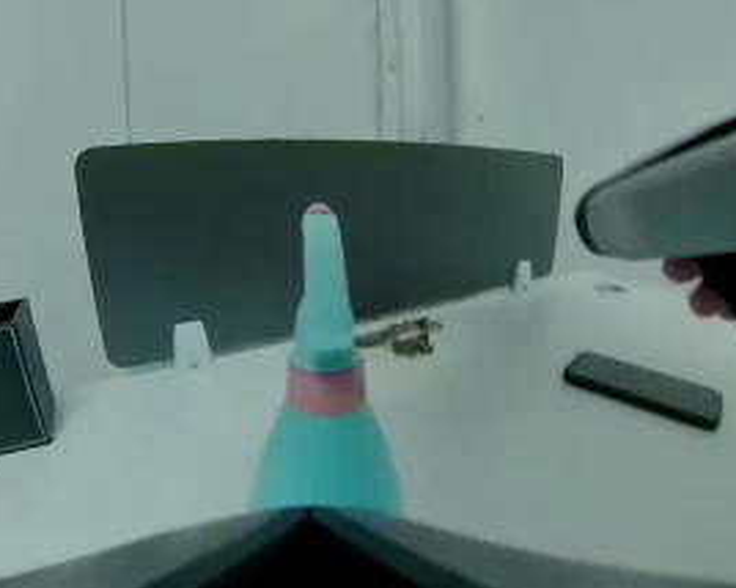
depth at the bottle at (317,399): 139 millimetres
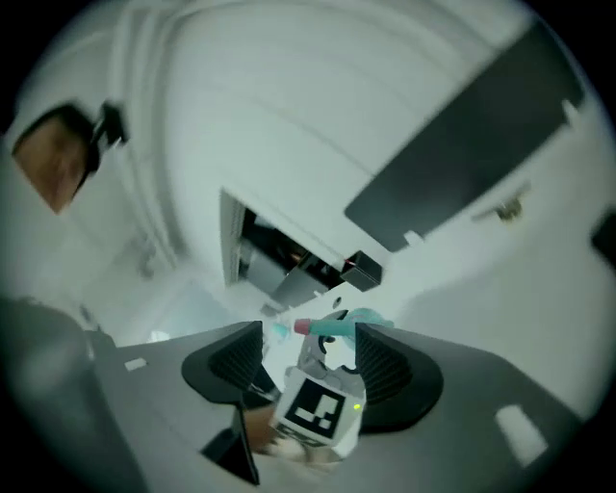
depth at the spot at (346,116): 415 millimetres
